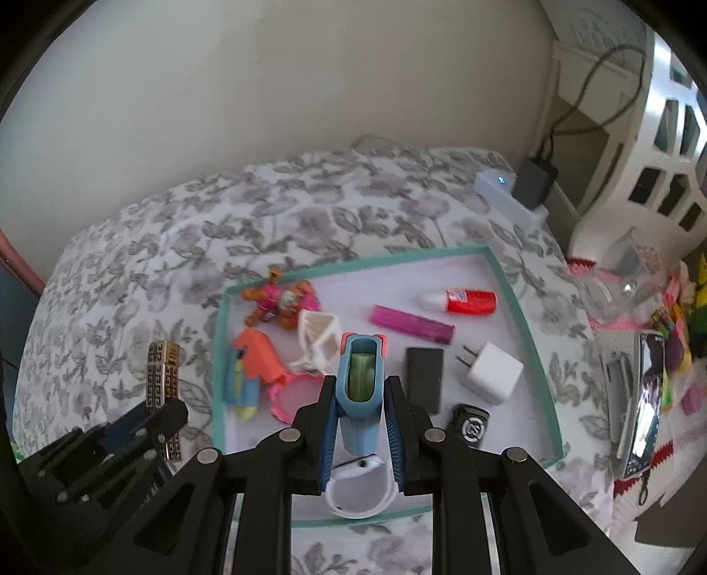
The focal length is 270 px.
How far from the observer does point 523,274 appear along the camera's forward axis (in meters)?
0.282

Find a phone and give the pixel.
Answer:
(641, 407)

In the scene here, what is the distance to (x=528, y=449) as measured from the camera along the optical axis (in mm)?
190

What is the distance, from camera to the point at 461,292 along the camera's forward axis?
252 millimetres

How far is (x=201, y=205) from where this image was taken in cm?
40.5

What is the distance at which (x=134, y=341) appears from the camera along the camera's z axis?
282mm

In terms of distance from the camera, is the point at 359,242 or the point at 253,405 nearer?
the point at 253,405

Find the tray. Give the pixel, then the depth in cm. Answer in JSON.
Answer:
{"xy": [508, 283], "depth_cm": 24.2}

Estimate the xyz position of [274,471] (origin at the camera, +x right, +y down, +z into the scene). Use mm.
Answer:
(-22, 43, 61)

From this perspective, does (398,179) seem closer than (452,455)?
No

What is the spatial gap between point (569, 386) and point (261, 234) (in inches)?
16.38

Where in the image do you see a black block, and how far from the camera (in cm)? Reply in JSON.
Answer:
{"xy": [424, 381], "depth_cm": 19.4}

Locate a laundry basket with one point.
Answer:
(654, 146)

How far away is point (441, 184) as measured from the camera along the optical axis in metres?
0.367

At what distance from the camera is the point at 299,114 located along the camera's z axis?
15.61 inches

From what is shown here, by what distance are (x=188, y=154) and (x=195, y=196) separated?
12.4 centimetres

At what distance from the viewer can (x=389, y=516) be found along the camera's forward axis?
0.160 meters

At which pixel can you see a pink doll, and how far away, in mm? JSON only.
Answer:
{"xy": [283, 301], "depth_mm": 246}

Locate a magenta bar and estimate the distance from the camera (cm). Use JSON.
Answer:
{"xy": [411, 327], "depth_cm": 25.0}

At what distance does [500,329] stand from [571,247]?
0.654ft

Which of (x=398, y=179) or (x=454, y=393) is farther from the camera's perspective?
(x=398, y=179)

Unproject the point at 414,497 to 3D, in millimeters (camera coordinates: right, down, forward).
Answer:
(47, 154, 185)

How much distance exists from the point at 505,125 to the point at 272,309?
55.1cm
